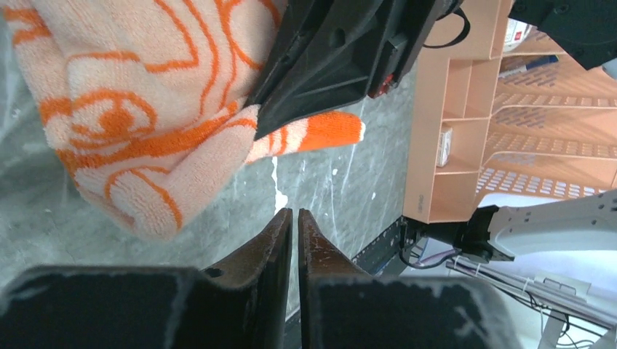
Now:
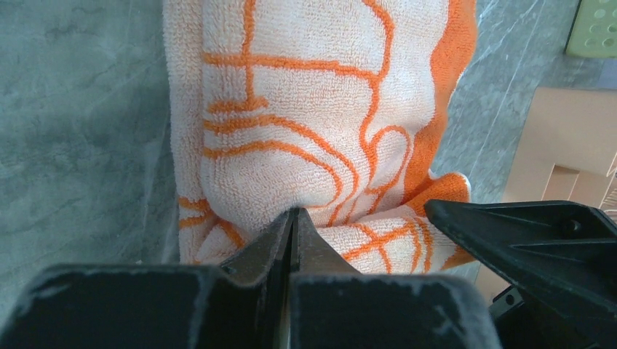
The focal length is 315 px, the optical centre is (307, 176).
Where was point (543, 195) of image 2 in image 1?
[446, 91]
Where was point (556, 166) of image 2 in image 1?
[452, 61]
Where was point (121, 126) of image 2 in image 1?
out of view
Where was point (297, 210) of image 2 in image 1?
moved
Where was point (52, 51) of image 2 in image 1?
out of view
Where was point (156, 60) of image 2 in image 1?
out of view
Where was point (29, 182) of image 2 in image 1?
out of view
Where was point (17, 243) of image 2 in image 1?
out of view
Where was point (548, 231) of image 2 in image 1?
[400, 41]
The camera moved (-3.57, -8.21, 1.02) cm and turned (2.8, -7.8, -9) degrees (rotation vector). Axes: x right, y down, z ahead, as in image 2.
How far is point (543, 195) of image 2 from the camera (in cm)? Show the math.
In image 1: (446, 91)
Lens distortion: small
Without the rotation = (446, 91) rotated by (-2.8, 7.8, 9) degrees = (510, 129)
Parallax in y = 129 - 195 = -66 px
Pixels from centre = 129 - 176 = -47 px
Depth = (focal length * move down - pixels from centre * move ahead) / parallax = (315 * (-8.21) - (-47) * 1.02) / (-66) = (-2586.15 - (-47.94)) / (-66) = -2538.21 / (-66) = 38.5 cm
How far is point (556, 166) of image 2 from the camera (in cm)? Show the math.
In image 1: (452, 61)
Lens distortion: small
Without the rotation = (452, 61) rotated by (-2.8, 7.8, 9) degrees = (522, 99)
Parallax in y = 99 - 166 = -67 px
Pixels from centre = 99 - 176 = -77 px
Depth = (focal length * move down - pixels from centre * move ahead) / parallax = (315 * (-8.21) - (-77) * 1.02) / (-67) = (-2586.15 - (-78.54)) / (-67) = -2507.61 / (-67) = 37.4 cm
